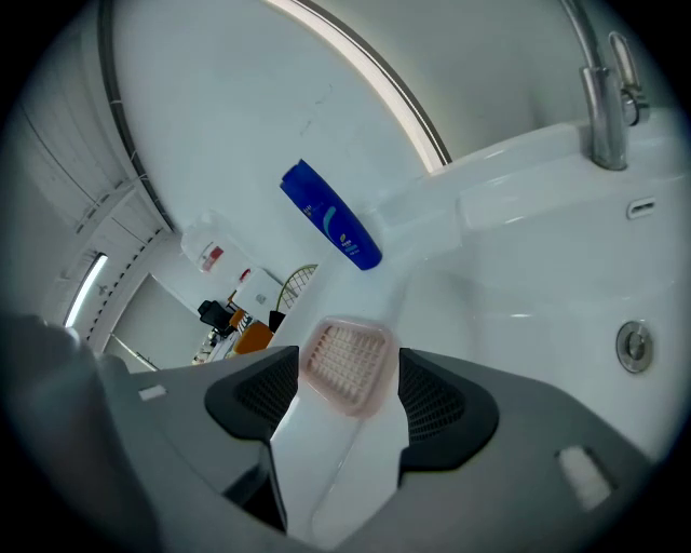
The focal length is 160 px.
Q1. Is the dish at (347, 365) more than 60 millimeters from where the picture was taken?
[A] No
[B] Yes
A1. B

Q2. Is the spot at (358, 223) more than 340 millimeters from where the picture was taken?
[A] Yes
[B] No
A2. B

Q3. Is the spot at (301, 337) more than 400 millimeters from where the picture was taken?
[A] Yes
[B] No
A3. B

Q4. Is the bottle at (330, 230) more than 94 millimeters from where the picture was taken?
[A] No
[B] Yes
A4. B

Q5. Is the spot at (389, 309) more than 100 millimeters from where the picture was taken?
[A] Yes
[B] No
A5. A

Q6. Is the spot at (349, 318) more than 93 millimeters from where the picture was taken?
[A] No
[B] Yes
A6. B

